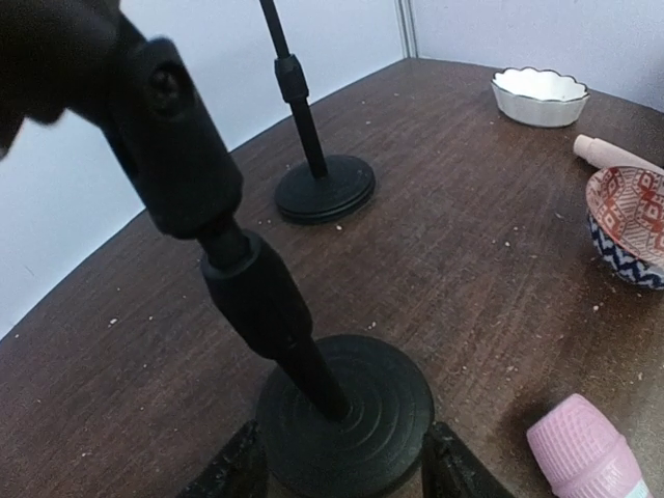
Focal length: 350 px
- Between the pale peach plastic microphone near (586, 461) and the patterned dish near (624, 194), which object is the farther one from the gripper's fingertips?
[A] the patterned dish
[B] the pale peach plastic microphone
- [A] the patterned dish
- Horizontally in the image, which side of the gripper is the white scalloped dish near (531, 103) on?
[A] right
[B] left
- [A] right
- With respect to the picture, does the white scalloped dish near (531, 103) head down or up to reach the pale peach plastic microphone near (586, 461)?
[A] up
[B] down
- [B] down
- The patterned dish near (624, 194) is the goal; which way does the white scalloped dish near (531, 103) move relative to the camera: farther or closer?
[A] closer
[B] farther
- [A] closer
